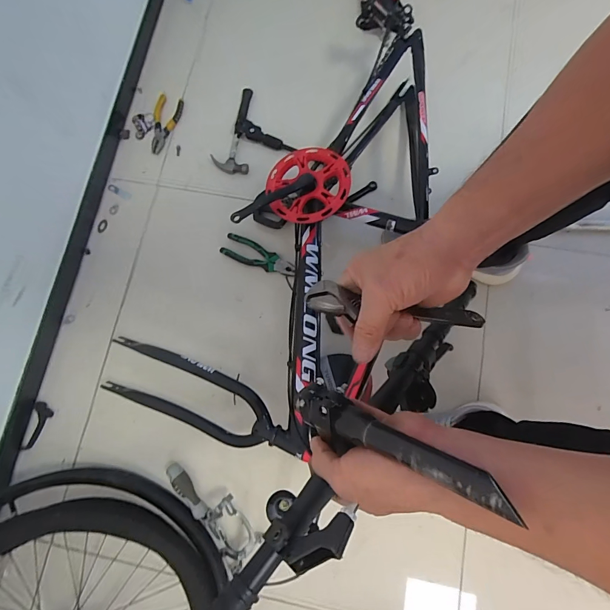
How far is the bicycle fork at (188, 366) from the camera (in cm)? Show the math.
Edge pixels: (112, 341), (268, 412)
True size across the view ≈ 32.1 cm
Apparent size = √((268 - 112)² + (412 - 341)²) = 171 px
Focal length ≈ 350 px
Distance from the camera = focal length · true size / apparent size = 350 · 32.1 / 171 = 65.7 cm
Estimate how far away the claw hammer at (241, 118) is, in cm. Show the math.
Edge pixels: (245, 88), (240, 175)
True size across the view ≈ 20.9 cm
Apparent size = √((245 - 240)² + (175 - 88)²) = 87 px
Distance from the camera = focal length · true size / apparent size = 350 · 20.9 / 87 = 84.1 cm
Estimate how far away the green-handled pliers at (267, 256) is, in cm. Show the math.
Edge pixels: (227, 237), (294, 268)
True size across the view ≈ 16.6 cm
Apparent size = √((294 - 227)² + (268 - 237)²) = 74 px
Distance from the camera = focal length · true size / apparent size = 350 · 16.6 / 74 = 78.5 cm
